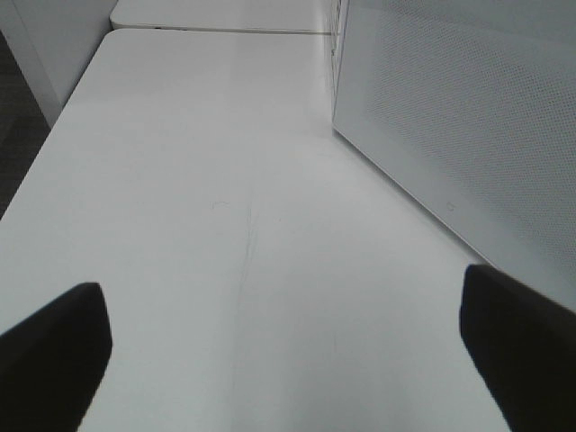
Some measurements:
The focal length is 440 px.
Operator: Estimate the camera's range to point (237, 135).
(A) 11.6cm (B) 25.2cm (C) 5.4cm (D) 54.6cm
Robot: (D) 54.6cm
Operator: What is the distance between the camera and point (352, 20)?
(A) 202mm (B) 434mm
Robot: (B) 434mm
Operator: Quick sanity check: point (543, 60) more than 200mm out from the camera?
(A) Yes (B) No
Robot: (A) Yes
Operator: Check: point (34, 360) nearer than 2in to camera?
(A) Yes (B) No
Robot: (B) No
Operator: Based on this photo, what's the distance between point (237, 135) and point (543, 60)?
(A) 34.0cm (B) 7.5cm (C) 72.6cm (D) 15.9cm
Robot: (A) 34.0cm
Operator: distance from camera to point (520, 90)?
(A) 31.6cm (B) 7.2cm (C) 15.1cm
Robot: (A) 31.6cm
